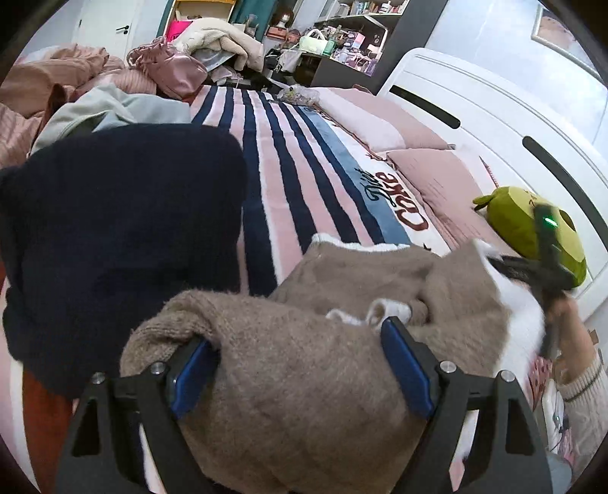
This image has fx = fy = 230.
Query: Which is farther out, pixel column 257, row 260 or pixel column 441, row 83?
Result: pixel column 441, row 83
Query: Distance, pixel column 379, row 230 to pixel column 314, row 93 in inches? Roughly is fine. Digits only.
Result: 33
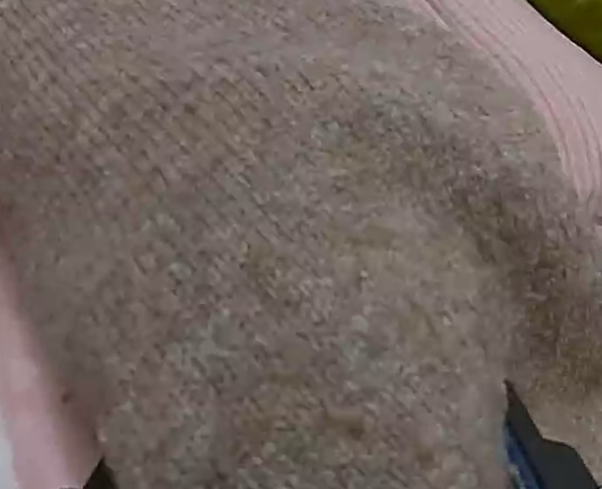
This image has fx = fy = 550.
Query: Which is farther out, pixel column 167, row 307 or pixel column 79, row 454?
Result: pixel column 79, row 454
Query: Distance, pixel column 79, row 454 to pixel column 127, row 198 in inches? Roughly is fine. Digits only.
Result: 3
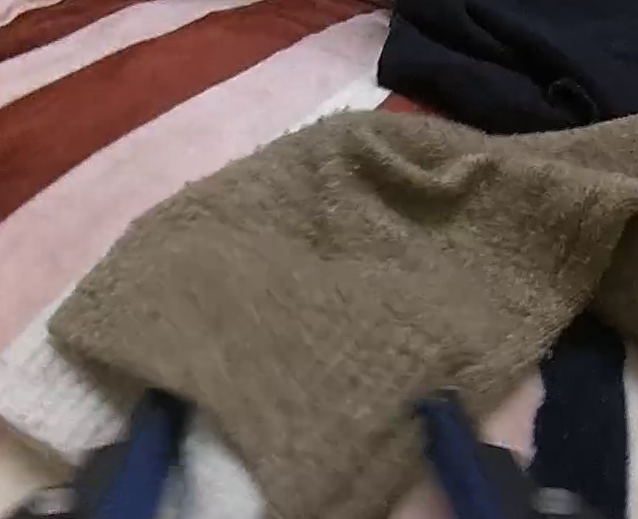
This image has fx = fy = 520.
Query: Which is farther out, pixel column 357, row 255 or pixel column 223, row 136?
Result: pixel column 223, row 136
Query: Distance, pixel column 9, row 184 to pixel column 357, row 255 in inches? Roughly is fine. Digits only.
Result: 5
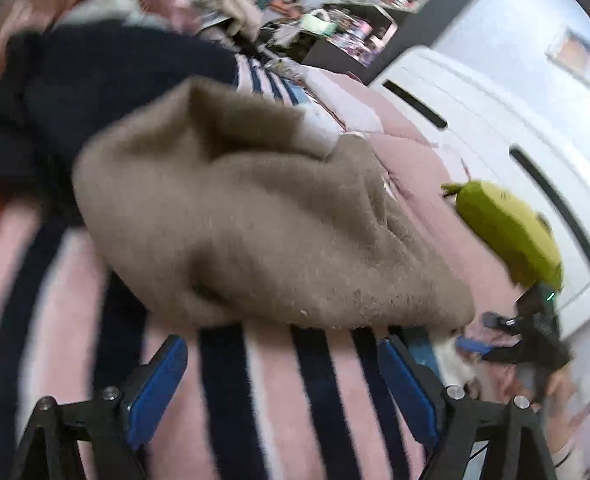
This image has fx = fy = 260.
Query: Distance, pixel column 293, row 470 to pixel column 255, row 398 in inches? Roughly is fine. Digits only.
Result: 2
